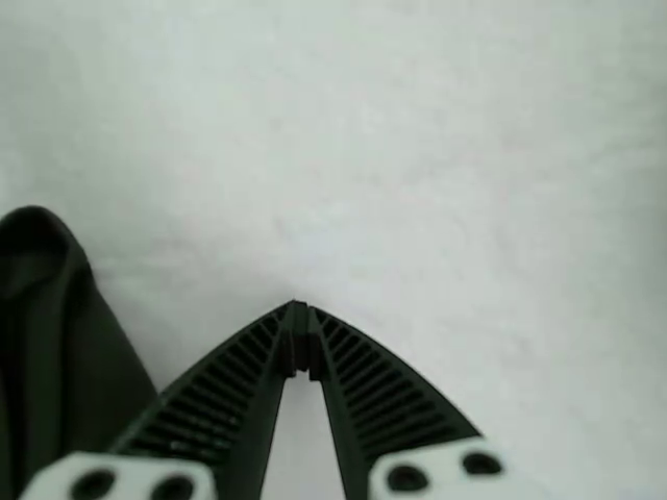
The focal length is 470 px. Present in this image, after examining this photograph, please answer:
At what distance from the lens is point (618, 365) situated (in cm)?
13.9

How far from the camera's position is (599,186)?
0.132 m

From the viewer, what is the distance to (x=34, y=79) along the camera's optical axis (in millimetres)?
143

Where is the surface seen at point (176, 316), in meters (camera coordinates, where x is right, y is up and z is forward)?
(-0.050, -0.021, 0.151)

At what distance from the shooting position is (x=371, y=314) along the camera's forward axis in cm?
14.5

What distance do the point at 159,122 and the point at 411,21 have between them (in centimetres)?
7.9

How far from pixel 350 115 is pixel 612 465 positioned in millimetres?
132

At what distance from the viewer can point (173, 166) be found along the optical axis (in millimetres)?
143

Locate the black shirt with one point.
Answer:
(43, 344)

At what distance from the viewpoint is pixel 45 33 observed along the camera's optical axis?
5.55 inches

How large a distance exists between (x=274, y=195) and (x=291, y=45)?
0.043 metres

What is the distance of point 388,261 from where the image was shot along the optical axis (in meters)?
0.142

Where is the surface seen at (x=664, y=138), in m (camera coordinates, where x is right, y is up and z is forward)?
(0.090, 0.031, 0.128)

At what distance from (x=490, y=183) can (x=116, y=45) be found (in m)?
0.117

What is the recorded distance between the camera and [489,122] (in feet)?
0.435
